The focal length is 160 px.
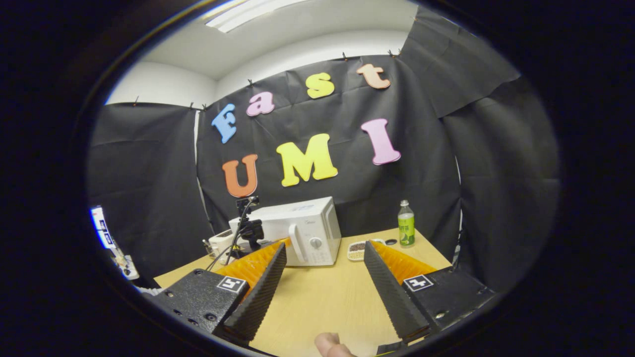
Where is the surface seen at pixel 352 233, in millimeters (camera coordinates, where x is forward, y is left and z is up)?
(833, -191, -324)

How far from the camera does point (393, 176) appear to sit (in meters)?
0.781

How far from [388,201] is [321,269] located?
1.730ft

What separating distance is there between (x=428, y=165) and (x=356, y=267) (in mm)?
680

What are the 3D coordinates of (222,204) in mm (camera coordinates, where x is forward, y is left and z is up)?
(975, 679, -181)

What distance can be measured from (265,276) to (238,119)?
1.226 meters

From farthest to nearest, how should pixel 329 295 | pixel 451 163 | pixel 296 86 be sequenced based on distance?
pixel 296 86
pixel 451 163
pixel 329 295

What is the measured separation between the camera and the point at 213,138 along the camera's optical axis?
1017 mm

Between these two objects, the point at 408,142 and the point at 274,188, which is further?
the point at 274,188

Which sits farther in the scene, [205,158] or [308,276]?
[205,158]

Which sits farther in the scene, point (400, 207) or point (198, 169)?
point (198, 169)

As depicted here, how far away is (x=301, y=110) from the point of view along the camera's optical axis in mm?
919

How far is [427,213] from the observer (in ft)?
2.350

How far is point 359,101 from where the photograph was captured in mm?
814

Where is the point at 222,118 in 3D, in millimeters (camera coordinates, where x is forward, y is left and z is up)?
(1005, 767, 577)

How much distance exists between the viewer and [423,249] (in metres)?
0.422

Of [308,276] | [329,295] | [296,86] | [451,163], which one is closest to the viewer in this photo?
[329,295]

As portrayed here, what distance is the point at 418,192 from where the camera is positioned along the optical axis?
73.9cm

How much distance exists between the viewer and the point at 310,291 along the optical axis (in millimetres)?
360

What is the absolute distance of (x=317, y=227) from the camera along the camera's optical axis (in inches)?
19.96

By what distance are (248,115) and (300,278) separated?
1170mm

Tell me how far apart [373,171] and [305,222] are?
49.0cm

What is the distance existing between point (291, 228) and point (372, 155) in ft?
1.926
